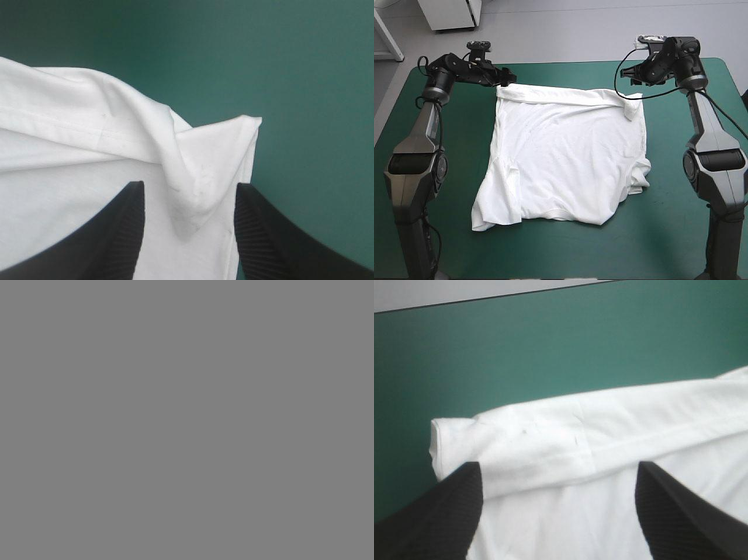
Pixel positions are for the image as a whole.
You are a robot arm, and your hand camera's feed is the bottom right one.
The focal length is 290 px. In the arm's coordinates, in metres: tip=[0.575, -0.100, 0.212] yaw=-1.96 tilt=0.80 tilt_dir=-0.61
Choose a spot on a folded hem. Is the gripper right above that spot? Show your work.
Folded hem: at (578, 438)
Spot straight below the gripper: (527, 508)
Offset right in the picture ≈ 0.045 m
Offset up in the picture ≈ 0.059 m
Picture right, in the arm's axes = (cos(yaw), sin(yaw)) = (cos(-1.96), sin(-1.96)) = (-0.379, -0.925)
Picture up, in the arm's axes = (-sin(yaw), cos(yaw)) = (0.925, -0.379)
Move = offset right × picture right + offset up × picture up = 0.045 × (-0.379, -0.925) + 0.059 × (0.925, -0.379) = (0.038, -0.064) m
Goal = tip + move = (0.575, -0.100) + (0.038, -0.064) = (0.613, -0.164) m
Length of the move = √(0.038² + (-0.064)²) = 0.074 m
Lined up (within 0.02 m)? 0.074 ≥ 0.02, so no
